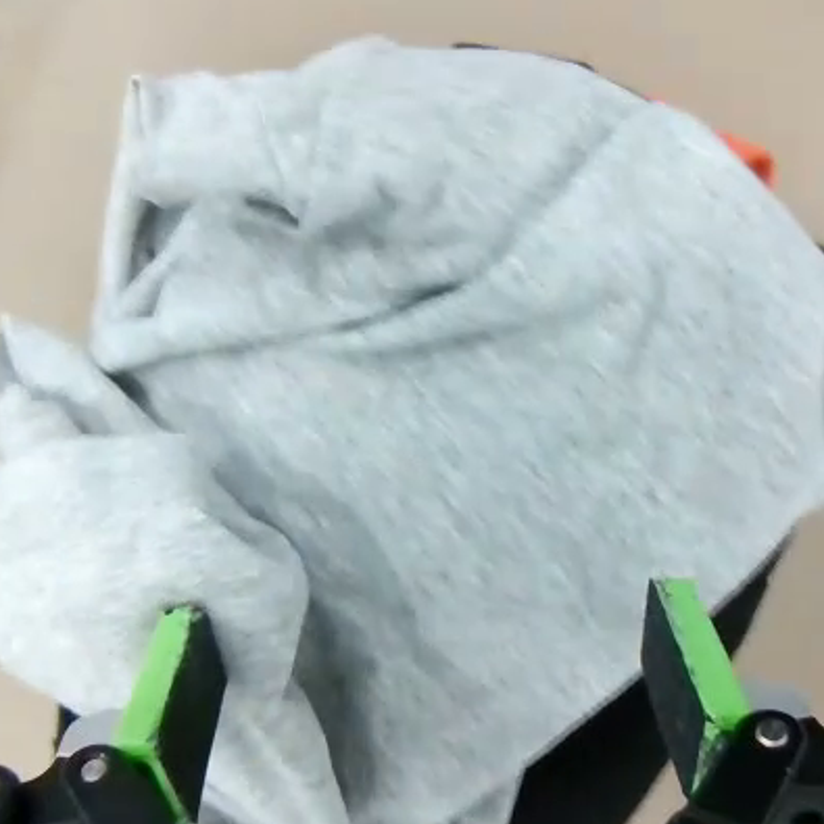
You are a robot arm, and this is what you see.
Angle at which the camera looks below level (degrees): 77
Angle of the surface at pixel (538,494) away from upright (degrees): 86
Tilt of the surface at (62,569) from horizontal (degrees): 25
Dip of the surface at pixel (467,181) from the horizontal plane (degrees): 17
